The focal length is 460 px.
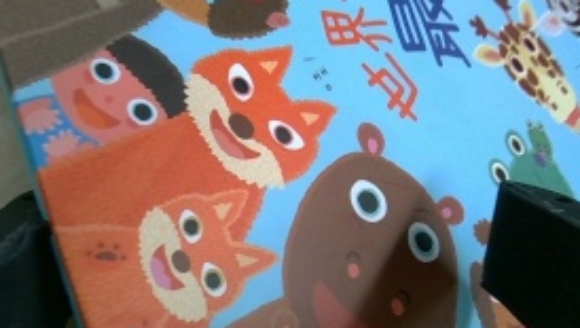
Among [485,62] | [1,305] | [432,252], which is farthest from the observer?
[485,62]

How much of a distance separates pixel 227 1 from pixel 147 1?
1.8 cm

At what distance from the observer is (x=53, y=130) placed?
71 millimetres

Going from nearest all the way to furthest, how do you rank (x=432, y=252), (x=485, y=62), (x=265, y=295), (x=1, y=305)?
1. (x=1, y=305)
2. (x=265, y=295)
3. (x=432, y=252)
4. (x=485, y=62)

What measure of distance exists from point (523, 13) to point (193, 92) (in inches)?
5.56

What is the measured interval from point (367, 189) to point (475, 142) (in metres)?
0.043

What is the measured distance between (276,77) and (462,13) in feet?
0.273

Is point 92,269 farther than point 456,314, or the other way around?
point 456,314

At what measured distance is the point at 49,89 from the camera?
73mm

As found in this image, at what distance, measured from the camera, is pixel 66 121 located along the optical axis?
0.237ft

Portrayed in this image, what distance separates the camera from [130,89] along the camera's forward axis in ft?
0.261

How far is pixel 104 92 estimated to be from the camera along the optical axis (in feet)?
0.253

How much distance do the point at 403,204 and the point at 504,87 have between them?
0.223ft

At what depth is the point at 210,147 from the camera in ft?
0.272

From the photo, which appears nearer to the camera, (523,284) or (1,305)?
(1,305)

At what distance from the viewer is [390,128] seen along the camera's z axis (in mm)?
106

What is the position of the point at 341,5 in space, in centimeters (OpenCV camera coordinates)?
(1.2, -3.9, 11.5)

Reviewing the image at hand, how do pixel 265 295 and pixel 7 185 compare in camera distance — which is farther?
pixel 7 185

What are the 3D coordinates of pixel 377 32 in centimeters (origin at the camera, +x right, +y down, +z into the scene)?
(2.2, -3.3, 11.9)

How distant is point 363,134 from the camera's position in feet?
0.332

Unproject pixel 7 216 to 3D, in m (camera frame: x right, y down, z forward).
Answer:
(-0.045, 0.008, 0.068)

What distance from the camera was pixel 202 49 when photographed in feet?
0.293
